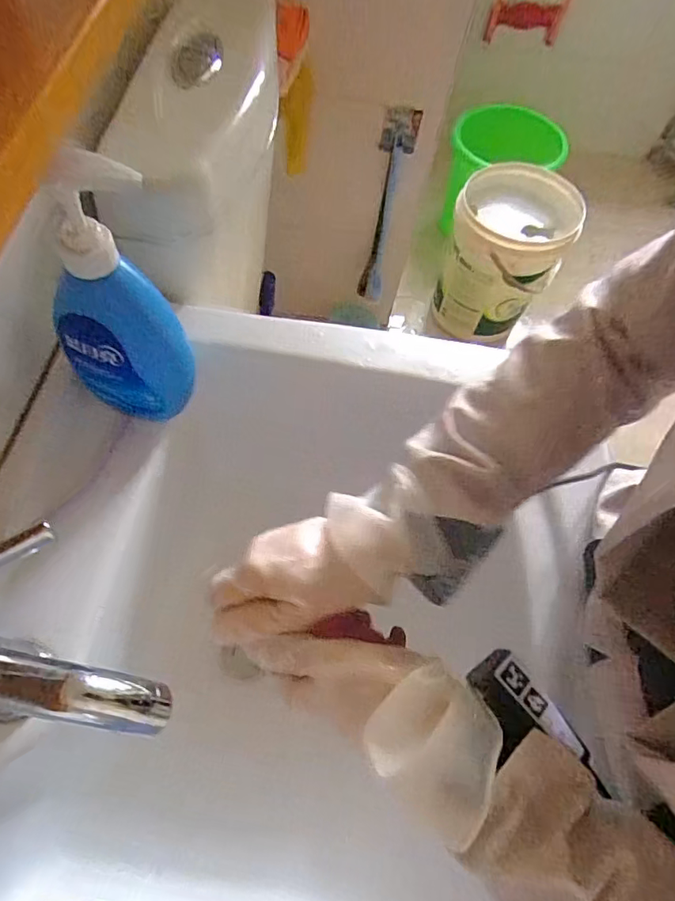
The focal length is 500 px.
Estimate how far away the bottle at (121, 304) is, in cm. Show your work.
Opposite edges: (67, 147), (147, 420)
True size ≈ 22.1 cm
Apparent size = √((147 - 67)² + (420 - 147)²) = 284 px
Distance from the camera = focal length · true size / apparent size = 500 · 22.1 / 284 = 38.9 cm
